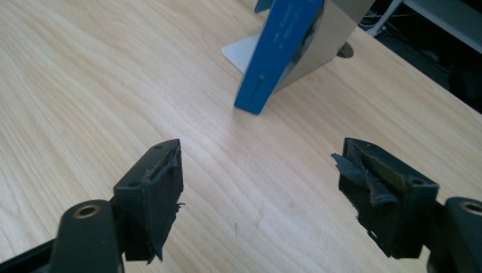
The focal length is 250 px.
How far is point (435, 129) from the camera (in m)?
0.316
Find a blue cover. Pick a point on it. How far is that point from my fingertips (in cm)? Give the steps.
Where the fingertips would meet: pixel (260, 150), depth ≈ 11.2 cm
Blue cover: pixel (293, 14), depth ≈ 16.1 cm
Forward = object depth - fingertip depth = 16.1 - 11.2 = 4.9 cm
Right of the fingertips ≈ 2.6 cm
Down from the fingertips ≈ -8.7 cm
Distance = sqrt(forward^2 + right^2 + down^2) = sqrt(4.9^2 + 2.6^2 + (-8.7)^2) = 10.3 cm
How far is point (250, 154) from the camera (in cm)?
22.8
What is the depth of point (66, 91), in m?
0.214
